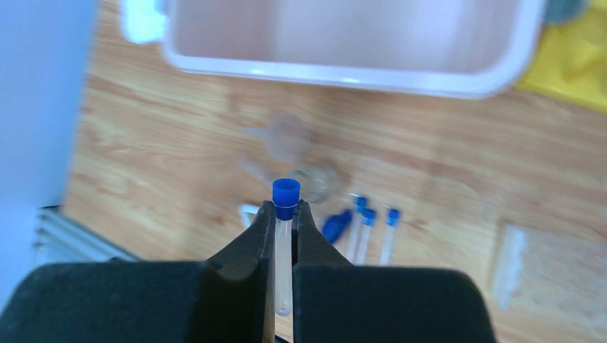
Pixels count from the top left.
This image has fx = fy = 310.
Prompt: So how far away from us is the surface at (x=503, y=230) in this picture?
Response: 0.306 m

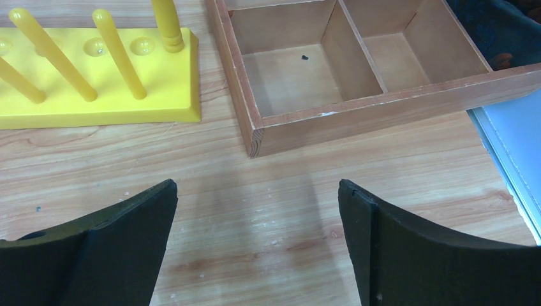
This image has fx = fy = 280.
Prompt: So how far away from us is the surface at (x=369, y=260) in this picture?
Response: 0.104 m

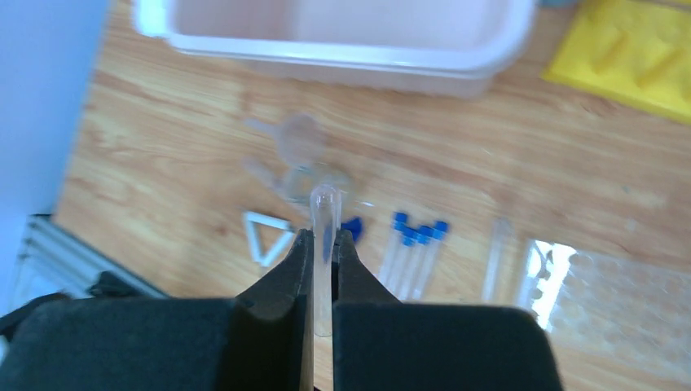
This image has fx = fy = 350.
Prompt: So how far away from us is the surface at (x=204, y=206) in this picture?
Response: 0.460 m

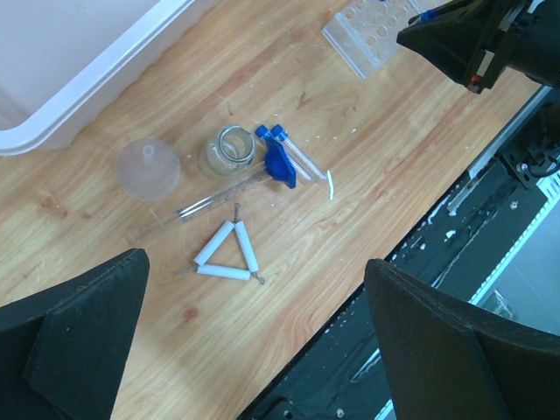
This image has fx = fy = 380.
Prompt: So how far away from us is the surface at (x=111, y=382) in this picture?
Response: 0.112 m

